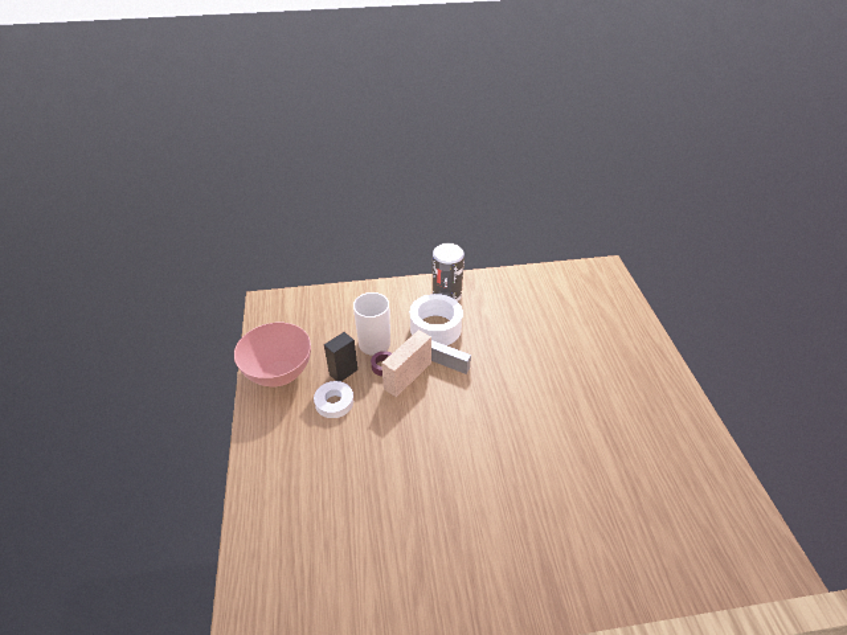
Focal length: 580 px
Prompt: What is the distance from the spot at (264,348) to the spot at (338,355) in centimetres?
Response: 17

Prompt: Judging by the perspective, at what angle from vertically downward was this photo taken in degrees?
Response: 45

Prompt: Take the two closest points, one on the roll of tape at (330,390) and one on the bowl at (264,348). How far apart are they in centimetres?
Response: 4

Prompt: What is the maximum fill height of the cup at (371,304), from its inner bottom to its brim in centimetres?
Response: 11

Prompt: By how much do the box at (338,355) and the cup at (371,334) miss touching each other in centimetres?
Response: 4

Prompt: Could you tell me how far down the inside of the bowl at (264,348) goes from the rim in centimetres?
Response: 7

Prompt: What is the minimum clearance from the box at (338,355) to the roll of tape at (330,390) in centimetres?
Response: 1

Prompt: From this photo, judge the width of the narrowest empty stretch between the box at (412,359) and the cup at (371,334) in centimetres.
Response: 6

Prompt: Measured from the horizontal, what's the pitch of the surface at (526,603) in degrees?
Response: 0

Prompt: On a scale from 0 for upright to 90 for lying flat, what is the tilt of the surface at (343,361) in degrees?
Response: 0

